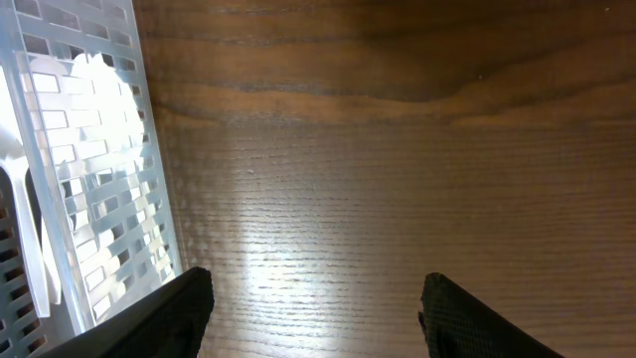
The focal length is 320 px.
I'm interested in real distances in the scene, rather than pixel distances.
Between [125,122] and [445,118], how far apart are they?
0.603 feet

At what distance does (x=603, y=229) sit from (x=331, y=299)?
17.3 cm

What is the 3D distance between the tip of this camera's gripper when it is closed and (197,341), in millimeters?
36

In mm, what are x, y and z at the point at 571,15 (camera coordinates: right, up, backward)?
(136, 86, -169)

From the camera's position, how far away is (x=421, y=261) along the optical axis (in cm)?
20.7

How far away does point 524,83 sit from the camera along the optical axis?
0.584ft

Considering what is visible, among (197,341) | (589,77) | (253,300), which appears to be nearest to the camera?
(197,341)

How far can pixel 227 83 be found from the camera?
0.192m

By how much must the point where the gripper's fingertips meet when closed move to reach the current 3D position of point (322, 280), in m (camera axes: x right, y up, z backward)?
(0.005, -0.034, -0.121)

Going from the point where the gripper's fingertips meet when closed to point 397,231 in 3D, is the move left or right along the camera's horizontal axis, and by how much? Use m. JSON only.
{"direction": "right", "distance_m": 0.052}

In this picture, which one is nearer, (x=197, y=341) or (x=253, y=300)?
(x=197, y=341)

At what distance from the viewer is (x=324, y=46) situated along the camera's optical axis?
18.3 centimetres

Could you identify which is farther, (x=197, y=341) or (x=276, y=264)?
(x=276, y=264)

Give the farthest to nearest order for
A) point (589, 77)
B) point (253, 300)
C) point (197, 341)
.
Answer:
1. point (253, 300)
2. point (589, 77)
3. point (197, 341)

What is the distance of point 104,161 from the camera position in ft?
0.531

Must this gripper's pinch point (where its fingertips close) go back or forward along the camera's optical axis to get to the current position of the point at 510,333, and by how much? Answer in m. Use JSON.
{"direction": "back", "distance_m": 0.032}

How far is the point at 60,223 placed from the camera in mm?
127

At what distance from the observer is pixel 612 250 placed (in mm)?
195

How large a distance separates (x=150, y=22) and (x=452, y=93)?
18.1 centimetres

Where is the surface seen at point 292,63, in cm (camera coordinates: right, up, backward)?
(-1.3, 6.6, -18.6)

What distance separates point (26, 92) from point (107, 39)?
69 millimetres

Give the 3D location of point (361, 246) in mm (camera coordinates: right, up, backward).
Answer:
(30, -44, -208)

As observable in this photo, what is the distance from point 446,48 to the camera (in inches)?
6.99

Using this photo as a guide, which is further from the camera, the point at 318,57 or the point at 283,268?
the point at 283,268

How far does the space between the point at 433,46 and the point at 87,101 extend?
181mm

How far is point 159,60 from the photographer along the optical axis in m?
0.193

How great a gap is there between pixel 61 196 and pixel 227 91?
0.327 ft
